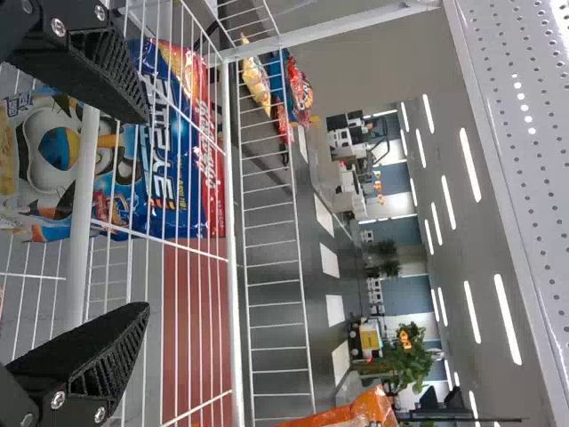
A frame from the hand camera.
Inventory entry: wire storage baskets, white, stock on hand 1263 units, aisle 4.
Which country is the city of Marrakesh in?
Marrakesh is in Morocco.
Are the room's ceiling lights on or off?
They are on.
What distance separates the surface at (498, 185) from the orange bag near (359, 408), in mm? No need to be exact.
301
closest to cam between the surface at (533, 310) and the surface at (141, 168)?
surface at (533, 310)
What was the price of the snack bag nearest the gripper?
Can't tell from the photo.
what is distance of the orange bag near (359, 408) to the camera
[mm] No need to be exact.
378
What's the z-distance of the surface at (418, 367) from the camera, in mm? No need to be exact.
6494
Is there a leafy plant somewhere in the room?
Yes, there is a leafy green plant in the background.
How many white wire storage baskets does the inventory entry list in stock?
The entry lists 1263 units in stock.
